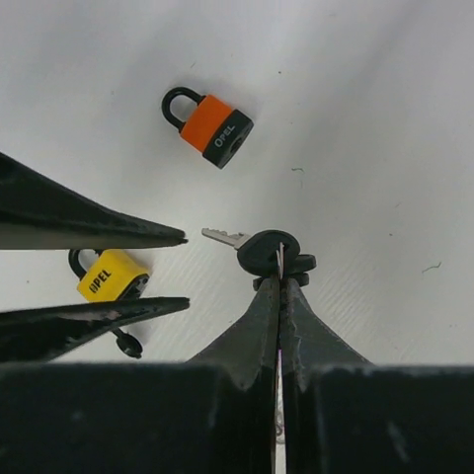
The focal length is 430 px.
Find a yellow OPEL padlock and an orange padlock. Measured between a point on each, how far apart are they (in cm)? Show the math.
Yellow OPEL padlock: at (113, 280), depth: about 32.9 cm
Orange padlock: at (214, 130), depth: about 33.0 cm
Difference in the image plane: about 14.0 cm
Depth difference = 33.0 - 32.9 = 0.1 cm
Straight-line distance = sqrt(difference in the image plane^2 + depth difference^2) = sqrt(14.0^2 + 0.1^2) = 14.0 cm
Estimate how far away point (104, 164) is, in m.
0.36
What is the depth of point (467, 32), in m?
0.35
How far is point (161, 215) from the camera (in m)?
0.35
